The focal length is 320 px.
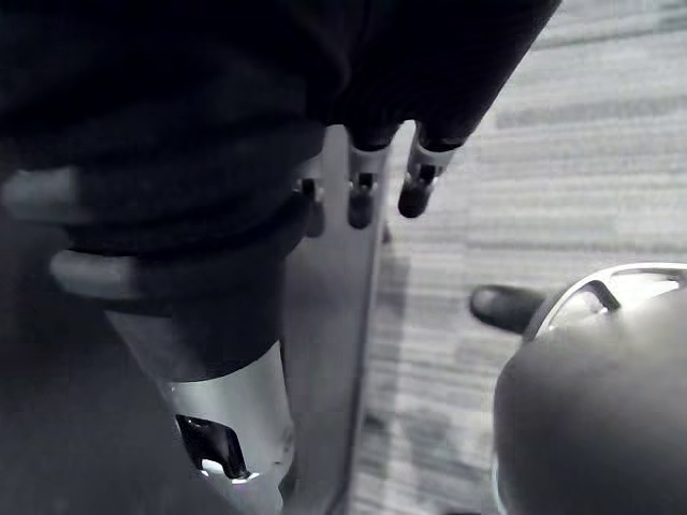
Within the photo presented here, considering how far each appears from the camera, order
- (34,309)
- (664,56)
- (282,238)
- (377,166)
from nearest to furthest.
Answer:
(282,238) < (34,309) < (377,166) < (664,56)

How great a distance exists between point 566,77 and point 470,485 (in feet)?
2.270

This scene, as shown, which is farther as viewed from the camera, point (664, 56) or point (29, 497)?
point (664, 56)

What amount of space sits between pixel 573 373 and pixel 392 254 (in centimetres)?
50.0

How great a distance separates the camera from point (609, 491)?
0.311 feet

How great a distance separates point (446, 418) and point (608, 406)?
0.496 metres

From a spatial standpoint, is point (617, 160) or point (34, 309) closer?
point (34, 309)

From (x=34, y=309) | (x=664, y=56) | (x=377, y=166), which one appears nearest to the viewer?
(x=34, y=309)

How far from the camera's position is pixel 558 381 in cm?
13.3

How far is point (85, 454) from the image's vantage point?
0.106 m

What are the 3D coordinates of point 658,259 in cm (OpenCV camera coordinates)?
(46.0, -1.8, 46.4)

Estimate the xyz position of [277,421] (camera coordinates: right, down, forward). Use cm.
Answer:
(-1.5, 3.8, 8.2)

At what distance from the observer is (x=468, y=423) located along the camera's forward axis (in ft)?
1.767

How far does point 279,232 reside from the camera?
6.2 cm

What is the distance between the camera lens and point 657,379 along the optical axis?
10.9cm

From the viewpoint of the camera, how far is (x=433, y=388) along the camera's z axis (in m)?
0.568

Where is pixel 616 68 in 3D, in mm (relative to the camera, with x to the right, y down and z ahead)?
(446, -326, 514)

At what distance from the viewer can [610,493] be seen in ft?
0.309

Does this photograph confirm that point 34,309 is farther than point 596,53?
No

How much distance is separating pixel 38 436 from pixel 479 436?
58.2 centimetres

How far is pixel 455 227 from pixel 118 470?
570 millimetres

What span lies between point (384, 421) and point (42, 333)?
1.927 feet

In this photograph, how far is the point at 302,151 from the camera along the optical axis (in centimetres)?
6.0
